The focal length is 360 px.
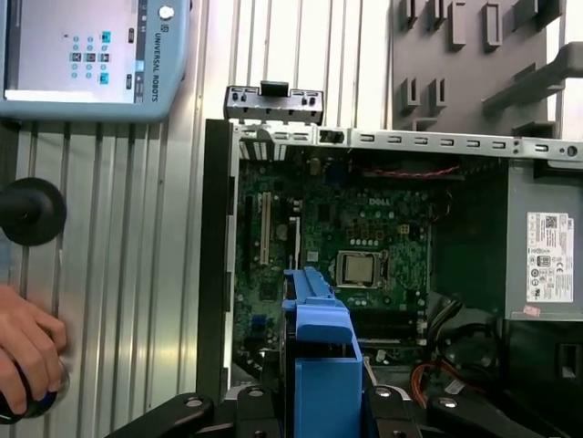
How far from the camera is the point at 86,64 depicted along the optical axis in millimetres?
417

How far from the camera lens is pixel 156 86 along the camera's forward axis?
410 mm

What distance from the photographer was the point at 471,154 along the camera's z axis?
29.5 cm

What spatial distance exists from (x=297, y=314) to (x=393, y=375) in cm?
38.0

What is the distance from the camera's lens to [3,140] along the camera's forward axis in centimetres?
43.7

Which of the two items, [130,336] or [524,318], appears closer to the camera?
[524,318]

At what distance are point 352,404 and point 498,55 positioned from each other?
0.517 metres

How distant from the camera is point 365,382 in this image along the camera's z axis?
0.120m

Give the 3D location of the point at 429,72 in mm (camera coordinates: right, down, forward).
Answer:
(178, -195, 461)

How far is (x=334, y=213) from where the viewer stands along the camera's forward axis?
0.443 metres

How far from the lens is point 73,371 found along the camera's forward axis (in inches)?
17.36

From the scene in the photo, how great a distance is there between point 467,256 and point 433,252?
0.082 metres

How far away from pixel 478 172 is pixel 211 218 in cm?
26.4

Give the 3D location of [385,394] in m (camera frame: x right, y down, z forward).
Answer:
(0.029, 0.053, 0.110)

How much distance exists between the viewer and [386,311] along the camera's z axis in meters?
0.442

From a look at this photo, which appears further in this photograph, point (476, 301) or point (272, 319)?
point (272, 319)

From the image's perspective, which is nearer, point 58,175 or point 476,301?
point 476,301

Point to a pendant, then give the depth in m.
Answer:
(91,56), 0.418 m
